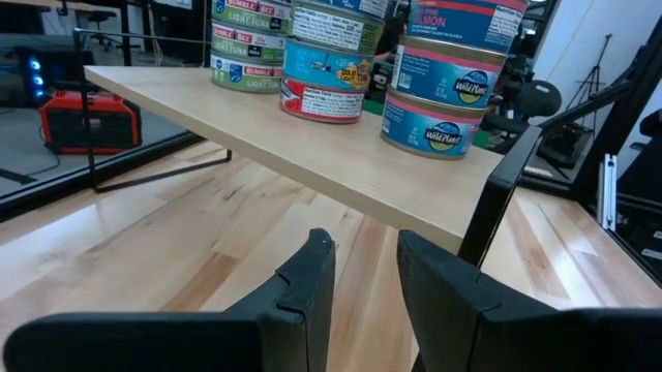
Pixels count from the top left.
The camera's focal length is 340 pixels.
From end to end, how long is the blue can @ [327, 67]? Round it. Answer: around 6cm
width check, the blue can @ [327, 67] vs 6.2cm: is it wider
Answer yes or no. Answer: no
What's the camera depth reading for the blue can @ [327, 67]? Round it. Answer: around 24cm
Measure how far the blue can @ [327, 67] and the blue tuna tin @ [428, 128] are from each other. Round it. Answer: around 8cm
